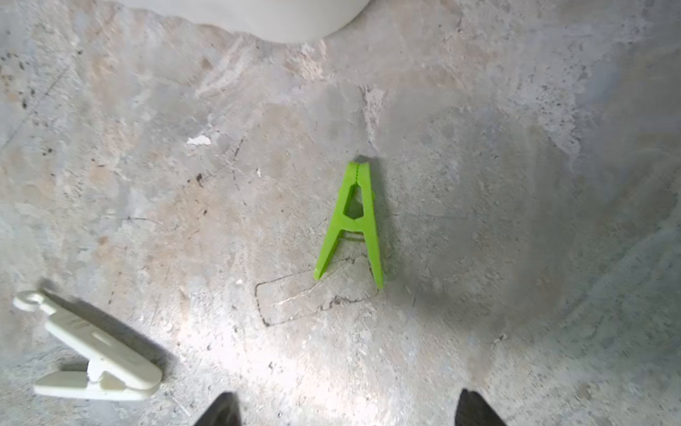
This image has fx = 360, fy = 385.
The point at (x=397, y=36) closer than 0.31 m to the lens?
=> Yep.
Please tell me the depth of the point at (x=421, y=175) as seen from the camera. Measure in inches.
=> Roughly 6.0 in.
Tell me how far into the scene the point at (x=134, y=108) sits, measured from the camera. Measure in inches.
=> Roughly 6.6 in.
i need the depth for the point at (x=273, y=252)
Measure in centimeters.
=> Roughly 16.2 cm.
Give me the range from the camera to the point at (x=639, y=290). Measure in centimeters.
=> Roughly 14.3 cm.
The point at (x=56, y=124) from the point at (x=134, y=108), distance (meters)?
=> Roughly 0.042 m.
